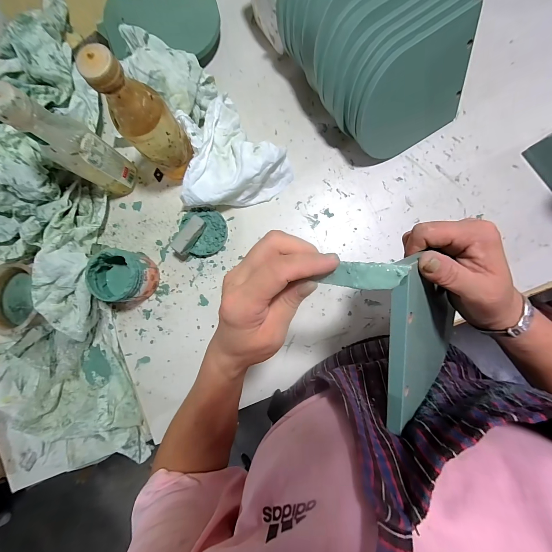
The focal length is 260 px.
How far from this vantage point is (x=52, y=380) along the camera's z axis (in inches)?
18.41

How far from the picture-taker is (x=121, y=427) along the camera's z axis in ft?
1.369

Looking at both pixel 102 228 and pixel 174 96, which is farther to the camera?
pixel 102 228

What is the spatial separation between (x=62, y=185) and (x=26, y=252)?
14.1 centimetres

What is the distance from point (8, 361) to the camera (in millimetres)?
487

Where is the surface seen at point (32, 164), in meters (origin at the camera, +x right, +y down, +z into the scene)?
(-0.375, -0.172, 0.394)

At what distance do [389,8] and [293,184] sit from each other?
0.243 m

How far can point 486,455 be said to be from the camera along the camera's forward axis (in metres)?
0.171

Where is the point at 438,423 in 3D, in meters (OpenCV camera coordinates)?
(0.128, 0.117, 0.202)

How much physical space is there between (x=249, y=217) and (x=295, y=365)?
10.64 inches

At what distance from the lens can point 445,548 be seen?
14.0 cm

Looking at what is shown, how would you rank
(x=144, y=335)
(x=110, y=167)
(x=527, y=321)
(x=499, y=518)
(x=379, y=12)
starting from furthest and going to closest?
(x=144, y=335) → (x=110, y=167) → (x=379, y=12) → (x=527, y=321) → (x=499, y=518)

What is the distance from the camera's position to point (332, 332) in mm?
429

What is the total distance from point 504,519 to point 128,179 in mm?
580

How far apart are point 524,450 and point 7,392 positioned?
767mm

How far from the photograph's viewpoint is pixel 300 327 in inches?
17.31

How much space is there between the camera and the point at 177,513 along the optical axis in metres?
0.222

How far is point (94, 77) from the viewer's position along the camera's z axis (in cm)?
26.0

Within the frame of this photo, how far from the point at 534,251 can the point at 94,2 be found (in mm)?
936

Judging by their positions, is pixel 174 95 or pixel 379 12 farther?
pixel 174 95

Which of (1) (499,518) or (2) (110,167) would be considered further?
(2) (110,167)

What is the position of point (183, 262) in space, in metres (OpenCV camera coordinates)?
(-0.167, -0.025, 0.461)

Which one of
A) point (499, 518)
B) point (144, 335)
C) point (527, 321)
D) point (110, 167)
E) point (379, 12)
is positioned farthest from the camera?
point (144, 335)
